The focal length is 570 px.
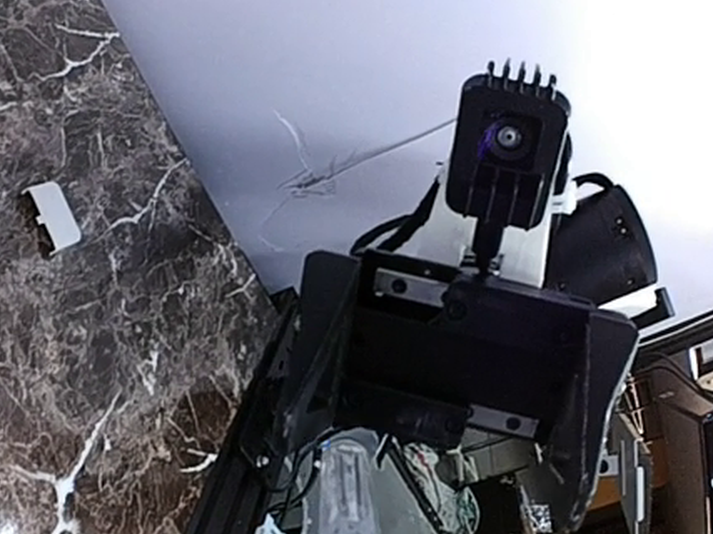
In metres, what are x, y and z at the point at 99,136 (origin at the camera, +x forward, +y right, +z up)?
(0.504, -0.247, 0.127)

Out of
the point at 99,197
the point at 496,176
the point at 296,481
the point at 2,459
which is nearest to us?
the point at 496,176

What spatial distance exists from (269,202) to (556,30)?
0.426 m

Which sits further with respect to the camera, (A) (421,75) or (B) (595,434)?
(A) (421,75)

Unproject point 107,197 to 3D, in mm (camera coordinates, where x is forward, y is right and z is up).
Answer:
(489, -227, 64)

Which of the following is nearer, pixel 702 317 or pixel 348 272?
pixel 348 272

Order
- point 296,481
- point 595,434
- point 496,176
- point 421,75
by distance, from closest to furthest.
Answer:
point 595,434 → point 496,176 → point 296,481 → point 421,75

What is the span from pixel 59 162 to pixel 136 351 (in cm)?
17.5

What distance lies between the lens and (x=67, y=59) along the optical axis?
0.492 m

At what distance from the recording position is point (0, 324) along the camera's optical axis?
33.0 centimetres

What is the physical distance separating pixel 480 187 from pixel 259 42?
551mm

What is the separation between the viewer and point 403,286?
0.219 metres

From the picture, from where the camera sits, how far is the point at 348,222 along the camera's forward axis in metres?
0.751

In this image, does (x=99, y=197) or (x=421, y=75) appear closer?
(x=99, y=197)

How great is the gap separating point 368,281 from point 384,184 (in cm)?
51.4

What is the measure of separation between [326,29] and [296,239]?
280 mm

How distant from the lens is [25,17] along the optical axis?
1.457ft

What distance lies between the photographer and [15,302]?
34.9 cm

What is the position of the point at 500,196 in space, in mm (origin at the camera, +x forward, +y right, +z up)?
(196, 50, 25)

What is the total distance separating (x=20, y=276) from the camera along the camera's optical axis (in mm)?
362

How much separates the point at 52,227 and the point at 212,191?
1.185 ft

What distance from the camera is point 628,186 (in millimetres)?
683

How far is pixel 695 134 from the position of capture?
64.2cm
